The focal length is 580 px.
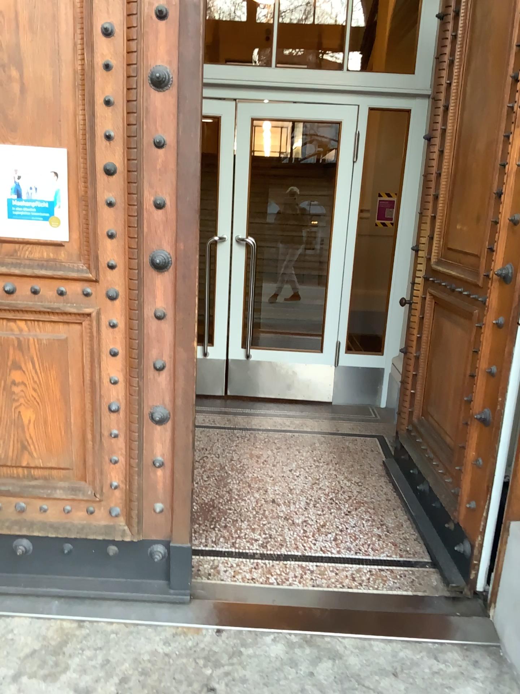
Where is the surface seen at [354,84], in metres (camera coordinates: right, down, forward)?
(0.66, -1.75, 3.96)

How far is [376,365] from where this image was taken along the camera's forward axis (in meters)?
4.47

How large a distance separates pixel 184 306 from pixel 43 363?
1.90 ft

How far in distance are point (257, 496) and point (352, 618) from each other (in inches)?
38.4

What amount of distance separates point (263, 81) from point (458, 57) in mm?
1624

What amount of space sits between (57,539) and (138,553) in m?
0.32

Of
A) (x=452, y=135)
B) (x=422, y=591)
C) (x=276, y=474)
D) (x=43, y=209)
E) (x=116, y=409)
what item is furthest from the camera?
(x=276, y=474)

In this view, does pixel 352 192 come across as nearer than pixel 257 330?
Yes

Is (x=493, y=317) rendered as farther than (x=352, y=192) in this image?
No

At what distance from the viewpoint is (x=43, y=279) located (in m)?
2.01

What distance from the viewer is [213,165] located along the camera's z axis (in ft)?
13.8

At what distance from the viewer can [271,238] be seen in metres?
4.27

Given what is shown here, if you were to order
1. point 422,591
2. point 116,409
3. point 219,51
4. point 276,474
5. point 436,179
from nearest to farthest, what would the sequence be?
point 116,409, point 422,591, point 436,179, point 276,474, point 219,51

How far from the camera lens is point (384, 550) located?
2662mm

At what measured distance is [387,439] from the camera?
3.75 meters

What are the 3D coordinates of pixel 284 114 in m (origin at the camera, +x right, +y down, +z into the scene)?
(0.18, -1.58, 4.04)

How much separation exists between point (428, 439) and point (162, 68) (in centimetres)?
211

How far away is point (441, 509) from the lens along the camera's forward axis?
267 cm

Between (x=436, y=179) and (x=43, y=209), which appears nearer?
(x=43, y=209)

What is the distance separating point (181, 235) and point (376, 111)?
9.06ft

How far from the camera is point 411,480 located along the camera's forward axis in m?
2.96

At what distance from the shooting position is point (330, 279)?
429cm

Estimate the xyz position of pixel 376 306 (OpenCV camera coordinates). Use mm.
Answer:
(890, -250, 4371)
